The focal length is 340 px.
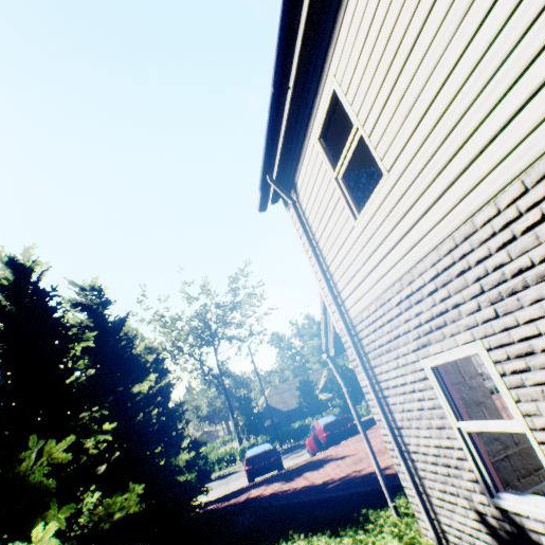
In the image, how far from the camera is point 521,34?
2264 millimetres

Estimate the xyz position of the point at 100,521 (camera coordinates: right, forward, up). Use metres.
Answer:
(-3.97, 7.32, -5.73)

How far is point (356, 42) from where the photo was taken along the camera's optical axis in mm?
3824

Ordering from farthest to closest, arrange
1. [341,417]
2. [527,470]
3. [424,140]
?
[341,417] > [527,470] > [424,140]

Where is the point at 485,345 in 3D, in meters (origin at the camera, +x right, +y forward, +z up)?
(1.93, 3.06, -0.67)

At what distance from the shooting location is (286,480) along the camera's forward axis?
1160cm

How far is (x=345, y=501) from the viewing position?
8151mm

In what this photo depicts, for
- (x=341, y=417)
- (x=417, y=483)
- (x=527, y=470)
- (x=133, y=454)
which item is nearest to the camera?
(x=417, y=483)

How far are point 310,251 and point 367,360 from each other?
2140 millimetres

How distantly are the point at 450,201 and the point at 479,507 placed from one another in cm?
337

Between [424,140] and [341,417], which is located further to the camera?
[341,417]

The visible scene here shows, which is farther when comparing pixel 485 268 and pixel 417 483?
pixel 417 483

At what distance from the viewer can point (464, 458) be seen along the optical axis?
369cm

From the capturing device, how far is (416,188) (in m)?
3.45

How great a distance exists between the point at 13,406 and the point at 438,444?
7898mm

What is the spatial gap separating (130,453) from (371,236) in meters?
12.4

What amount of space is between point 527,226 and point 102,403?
8.99 metres

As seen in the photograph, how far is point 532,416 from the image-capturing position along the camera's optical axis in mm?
2752

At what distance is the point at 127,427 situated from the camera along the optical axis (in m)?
11.1

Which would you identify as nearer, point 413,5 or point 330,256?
point 413,5

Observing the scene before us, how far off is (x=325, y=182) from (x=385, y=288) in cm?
192

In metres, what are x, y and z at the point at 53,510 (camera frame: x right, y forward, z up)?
(-2.10, 3.06, -2.29)

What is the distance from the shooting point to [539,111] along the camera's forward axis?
2251 millimetres
